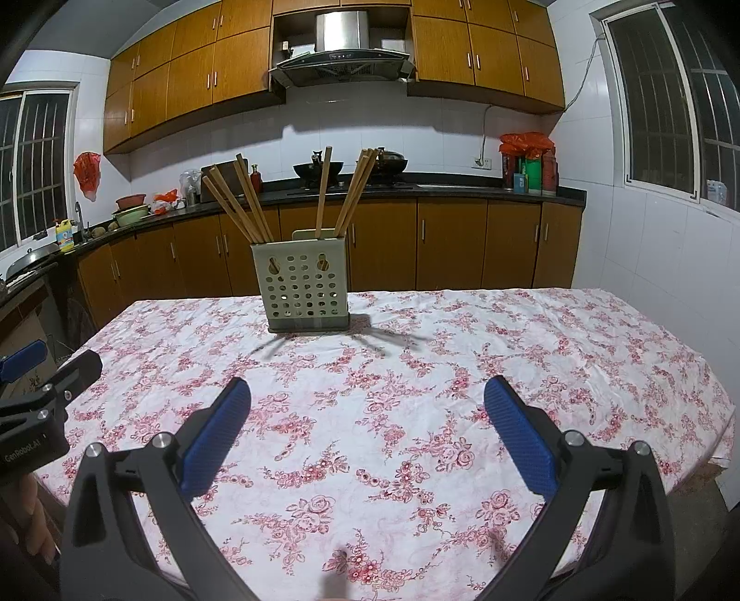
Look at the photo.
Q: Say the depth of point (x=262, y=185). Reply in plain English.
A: Estimated at 1.88 m.
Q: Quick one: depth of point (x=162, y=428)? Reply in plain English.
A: Approximately 0.23 m.
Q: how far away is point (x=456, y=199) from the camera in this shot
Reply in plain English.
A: Around 1.43 m.
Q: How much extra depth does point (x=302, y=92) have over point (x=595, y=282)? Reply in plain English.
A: Something like 0.23 m.
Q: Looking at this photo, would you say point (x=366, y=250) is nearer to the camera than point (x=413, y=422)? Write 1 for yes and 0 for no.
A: 0
